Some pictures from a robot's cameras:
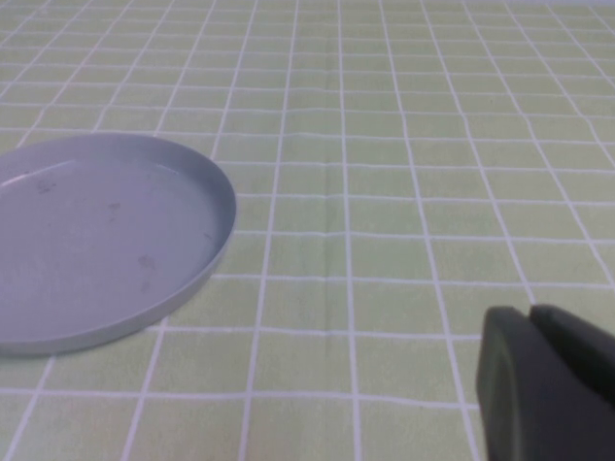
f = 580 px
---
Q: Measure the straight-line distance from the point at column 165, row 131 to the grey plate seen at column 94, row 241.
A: Approximately 15.3cm.
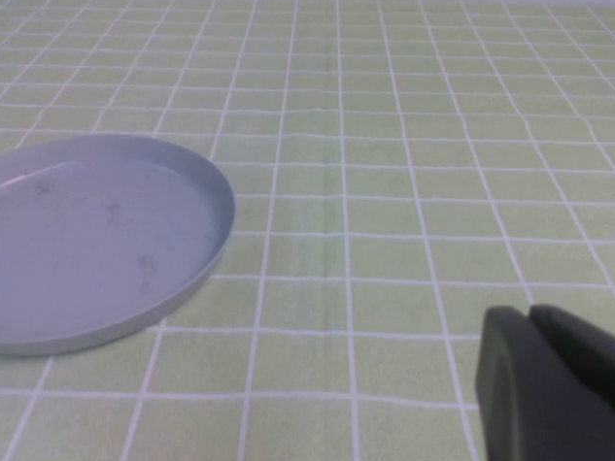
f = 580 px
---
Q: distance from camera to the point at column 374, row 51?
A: Approximately 63.0cm.
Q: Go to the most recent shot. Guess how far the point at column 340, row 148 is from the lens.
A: Approximately 46.4cm.
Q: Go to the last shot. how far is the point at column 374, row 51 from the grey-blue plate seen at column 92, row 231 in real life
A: Approximately 38.7cm.
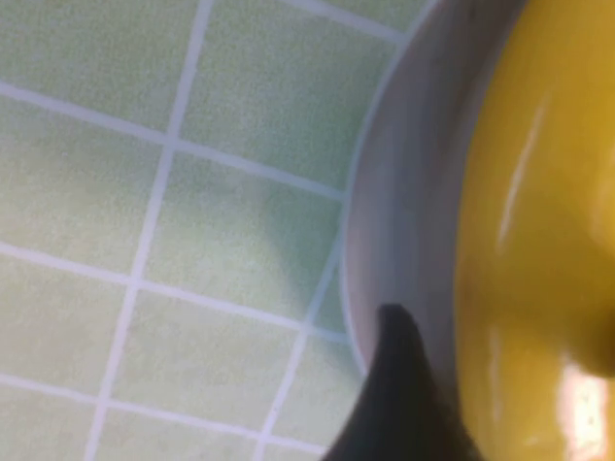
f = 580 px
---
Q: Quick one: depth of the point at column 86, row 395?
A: Approximately 16.4cm.
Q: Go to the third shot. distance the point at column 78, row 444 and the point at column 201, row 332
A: Approximately 5.0cm.
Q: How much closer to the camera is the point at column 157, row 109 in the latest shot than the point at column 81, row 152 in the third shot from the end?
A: 28.2cm.
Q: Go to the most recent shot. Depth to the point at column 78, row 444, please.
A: Approximately 16.9cm.
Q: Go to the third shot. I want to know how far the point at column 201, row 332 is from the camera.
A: Approximately 16.3cm.
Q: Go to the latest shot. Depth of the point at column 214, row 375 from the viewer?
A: Approximately 16.8cm.
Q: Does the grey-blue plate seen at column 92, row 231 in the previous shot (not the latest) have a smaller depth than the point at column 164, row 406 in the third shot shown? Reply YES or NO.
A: NO.
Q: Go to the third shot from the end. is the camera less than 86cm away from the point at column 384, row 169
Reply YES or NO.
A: YES.
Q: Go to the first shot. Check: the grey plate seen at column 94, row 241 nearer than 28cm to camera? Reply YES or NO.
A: NO.
